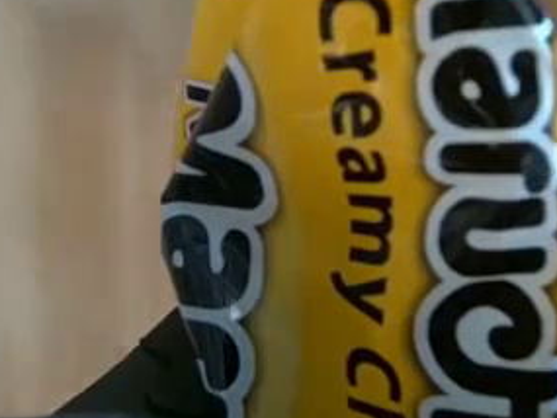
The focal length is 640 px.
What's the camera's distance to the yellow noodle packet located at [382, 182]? 5.5 cm.
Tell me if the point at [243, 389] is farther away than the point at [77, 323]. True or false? False.
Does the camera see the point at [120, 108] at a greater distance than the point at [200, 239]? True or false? True.
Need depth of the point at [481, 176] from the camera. 5.2 cm.
